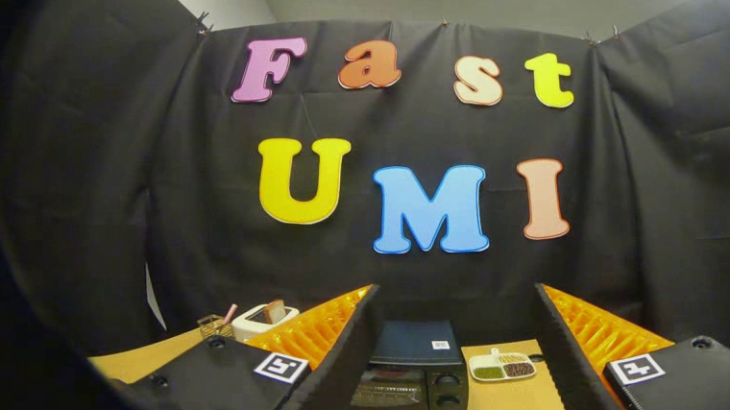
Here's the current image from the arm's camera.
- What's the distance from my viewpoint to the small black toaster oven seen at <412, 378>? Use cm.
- Close to 43.2 cm.
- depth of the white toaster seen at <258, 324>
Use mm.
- Somewhere near 681 mm.
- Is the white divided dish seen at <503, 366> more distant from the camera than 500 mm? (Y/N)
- Y
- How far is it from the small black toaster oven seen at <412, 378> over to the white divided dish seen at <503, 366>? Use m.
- Just about 0.362 m.
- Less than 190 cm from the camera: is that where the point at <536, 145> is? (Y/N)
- Y
